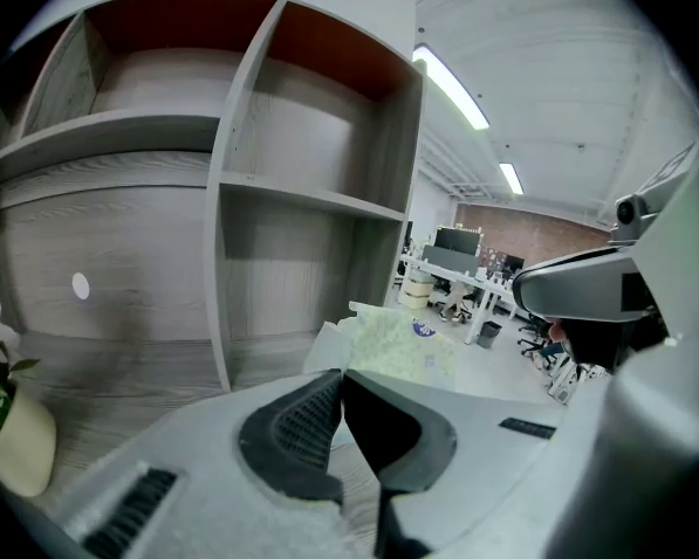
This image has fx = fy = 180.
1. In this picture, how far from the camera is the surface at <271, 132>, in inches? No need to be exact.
It's roughly 9 in from the lens.
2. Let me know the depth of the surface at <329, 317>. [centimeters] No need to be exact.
Its depth is about 41 cm.
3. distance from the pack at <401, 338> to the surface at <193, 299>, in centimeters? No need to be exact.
Looks like 33 cm.
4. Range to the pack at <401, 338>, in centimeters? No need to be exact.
Its depth is about 14 cm.
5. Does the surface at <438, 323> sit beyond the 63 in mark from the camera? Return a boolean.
True
